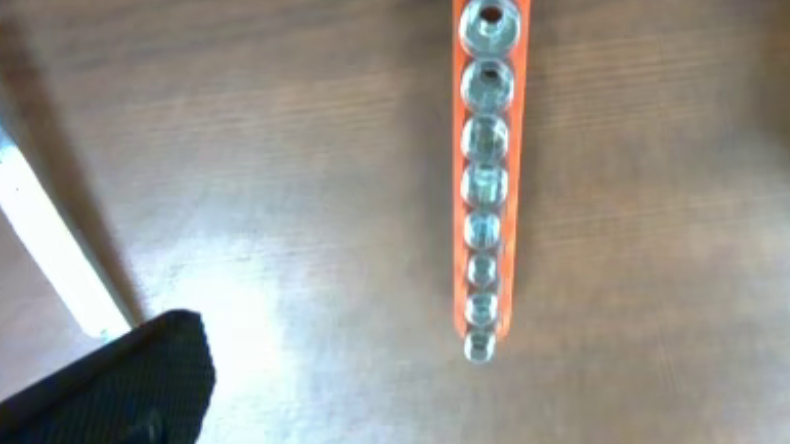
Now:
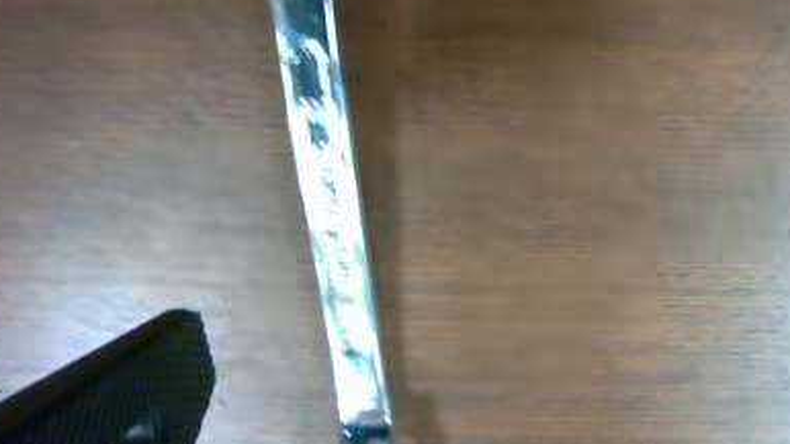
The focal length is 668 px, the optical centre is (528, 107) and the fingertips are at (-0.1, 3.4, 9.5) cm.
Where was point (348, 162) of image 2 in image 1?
[41, 198]
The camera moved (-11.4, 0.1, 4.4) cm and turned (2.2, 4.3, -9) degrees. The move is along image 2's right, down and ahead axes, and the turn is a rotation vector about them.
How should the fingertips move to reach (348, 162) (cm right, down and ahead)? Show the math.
In image 1: (41, 198)
Lens distortion: small
Without the rotation = (41, 198) rotated by (-2.2, -4.3, 9) degrees = (-54, 144)
Parallax in x = -54 - 348 = -402 px
Pixels from centre = -54 - 528 = -582 px
Depth = (focal length · move right - pixels from centre · move ahead) / parallax = (668 · (-11.4) - (-582) · 4.4) / (-402) = (-7615.2 - (-2560.8)) / (-402) = -5054.4 / (-402) = 12.6 cm
Right of the camera = (x - centre x) · depth / focal length = (348 - 528) · 12.6 / 668 = -3.4 cm
Down from the camera = (y - centre y) · depth / focal length = (162 - 107) · 12.6 / 668 = 1.0 cm
Offset = (right, down, depth) - fingertips = (-3.4, 1.0, 12.6) - (-0.1, 3.4, 9.5) = (-3.3, -2.4, 3.1) cm
Between the fingers? no
